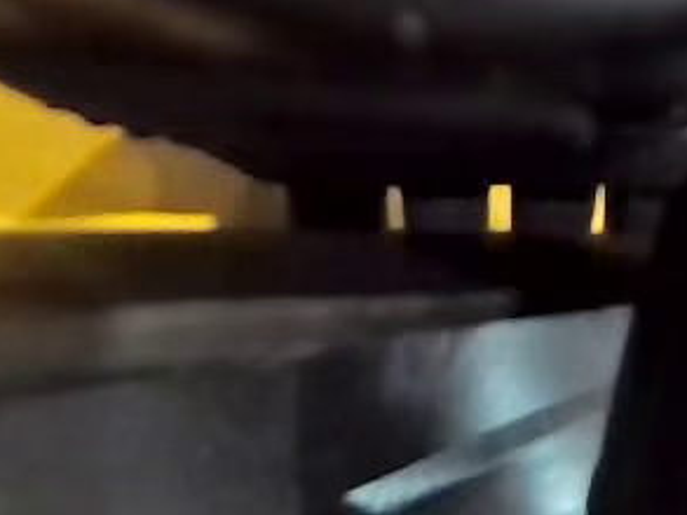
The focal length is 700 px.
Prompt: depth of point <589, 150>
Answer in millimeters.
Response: 69 mm.

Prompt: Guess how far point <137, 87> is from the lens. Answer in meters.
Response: 0.064 m.

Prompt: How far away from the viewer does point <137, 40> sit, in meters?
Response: 0.058 m.

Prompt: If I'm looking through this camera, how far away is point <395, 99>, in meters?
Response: 0.059 m.

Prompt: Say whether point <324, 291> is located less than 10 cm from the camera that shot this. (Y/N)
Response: Y.

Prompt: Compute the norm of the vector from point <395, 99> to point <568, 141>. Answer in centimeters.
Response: 1.9 cm.

